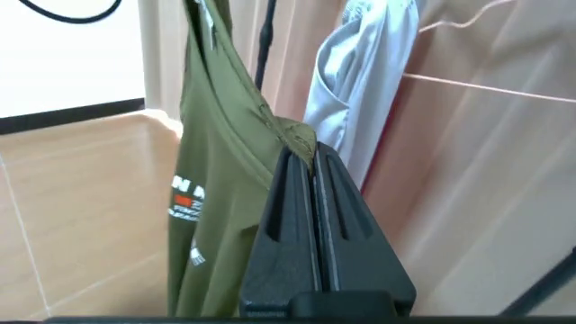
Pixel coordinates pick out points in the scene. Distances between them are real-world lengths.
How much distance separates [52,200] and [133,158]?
345 millimetres

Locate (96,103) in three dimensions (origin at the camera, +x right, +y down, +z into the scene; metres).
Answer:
(-1.113, -0.358, 1.693)

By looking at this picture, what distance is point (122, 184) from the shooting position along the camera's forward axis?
1.23 metres

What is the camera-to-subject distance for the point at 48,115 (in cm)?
154.6

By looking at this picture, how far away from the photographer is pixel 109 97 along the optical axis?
172.1cm

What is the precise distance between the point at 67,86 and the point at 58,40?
24.5 centimetres

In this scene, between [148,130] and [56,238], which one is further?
[148,130]

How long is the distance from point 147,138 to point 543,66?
1509 millimetres

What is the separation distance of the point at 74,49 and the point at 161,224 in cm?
109.9

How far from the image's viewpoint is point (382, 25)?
1.215 ft

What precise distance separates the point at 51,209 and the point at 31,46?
84.0cm

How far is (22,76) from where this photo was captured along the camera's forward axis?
140.1cm

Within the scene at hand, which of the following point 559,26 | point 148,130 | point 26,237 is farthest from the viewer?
point 148,130

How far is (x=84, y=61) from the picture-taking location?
5.093 feet

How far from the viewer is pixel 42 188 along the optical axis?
1166 millimetres

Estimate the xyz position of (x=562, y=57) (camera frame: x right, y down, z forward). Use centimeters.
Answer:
(39.8, -15.6, 42.1)

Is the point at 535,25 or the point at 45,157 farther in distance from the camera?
the point at 45,157

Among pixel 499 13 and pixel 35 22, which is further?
pixel 35 22

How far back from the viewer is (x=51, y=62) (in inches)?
57.28

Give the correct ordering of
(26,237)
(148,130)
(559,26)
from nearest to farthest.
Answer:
(559,26) < (26,237) < (148,130)

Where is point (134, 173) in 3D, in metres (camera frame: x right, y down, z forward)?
(-0.674, 0.040, 1.287)

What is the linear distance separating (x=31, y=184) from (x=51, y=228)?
281 mm

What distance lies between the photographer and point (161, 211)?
115.5 cm
